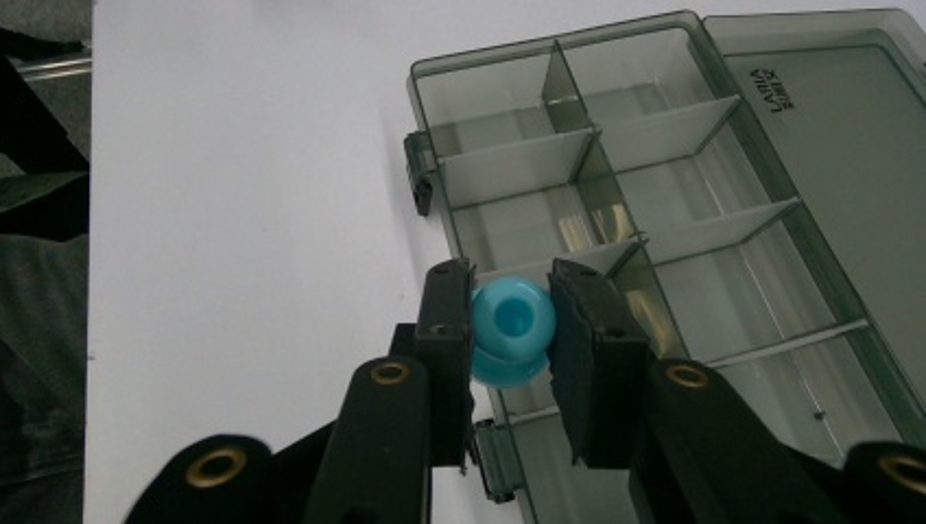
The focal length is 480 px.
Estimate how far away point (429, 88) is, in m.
0.21
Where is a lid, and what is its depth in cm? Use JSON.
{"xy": [852, 140], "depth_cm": 23.2}
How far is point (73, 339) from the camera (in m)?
0.29
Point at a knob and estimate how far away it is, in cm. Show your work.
Location: (509, 332)
Opposite edges: (514, 276), (514, 385)
Size in pixels = 385 − 276 = 109 px
Real size ≈ 2.2 cm
Depth = focal length × real size / size in pixels = 480 × 2.2 / 109 = 9.7 cm
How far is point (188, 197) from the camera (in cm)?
22.2
